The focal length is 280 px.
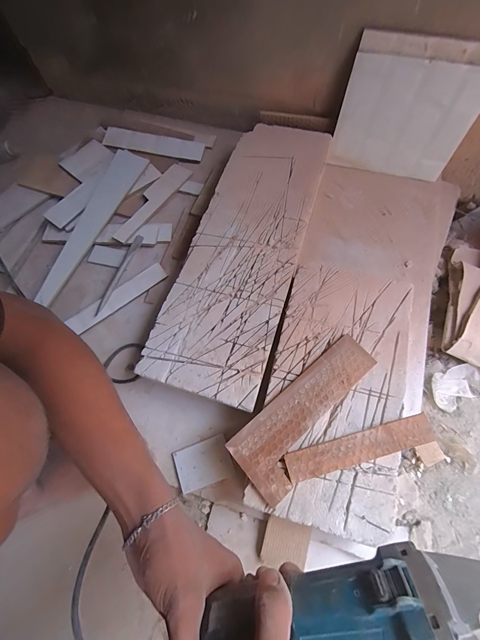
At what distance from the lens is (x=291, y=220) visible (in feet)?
1.72

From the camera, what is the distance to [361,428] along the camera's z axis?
15.61 inches

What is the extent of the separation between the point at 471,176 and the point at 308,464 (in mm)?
762

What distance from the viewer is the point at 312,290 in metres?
0.47

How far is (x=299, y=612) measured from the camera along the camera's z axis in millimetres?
193

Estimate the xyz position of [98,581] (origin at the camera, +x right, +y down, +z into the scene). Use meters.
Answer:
(-0.211, 0.388, 0.413)

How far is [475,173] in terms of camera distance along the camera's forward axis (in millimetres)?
656

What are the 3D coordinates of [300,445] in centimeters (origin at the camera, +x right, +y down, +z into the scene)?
(8.5, 17.6, 39.2)

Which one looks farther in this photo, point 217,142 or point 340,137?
point 217,142

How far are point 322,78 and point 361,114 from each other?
10.9 cm

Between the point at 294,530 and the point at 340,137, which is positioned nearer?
the point at 294,530

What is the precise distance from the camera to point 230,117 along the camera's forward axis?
0.69 meters

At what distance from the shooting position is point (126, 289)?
55.3cm

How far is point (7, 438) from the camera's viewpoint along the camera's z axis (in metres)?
0.14

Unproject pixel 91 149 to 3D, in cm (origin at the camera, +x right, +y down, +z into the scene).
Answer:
(-35.2, -40.3, 65.8)

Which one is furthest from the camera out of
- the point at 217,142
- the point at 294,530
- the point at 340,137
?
the point at 217,142

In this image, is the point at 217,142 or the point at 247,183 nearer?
the point at 247,183

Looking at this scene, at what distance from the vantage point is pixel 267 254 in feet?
1.66

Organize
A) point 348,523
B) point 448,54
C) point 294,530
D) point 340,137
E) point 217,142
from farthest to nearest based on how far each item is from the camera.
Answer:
1. point 217,142
2. point 340,137
3. point 448,54
4. point 294,530
5. point 348,523

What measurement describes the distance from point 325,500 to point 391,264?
17.80 inches

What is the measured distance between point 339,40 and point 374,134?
177mm

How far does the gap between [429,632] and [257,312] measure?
368 mm

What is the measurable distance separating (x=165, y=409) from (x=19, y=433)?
35.4 centimetres
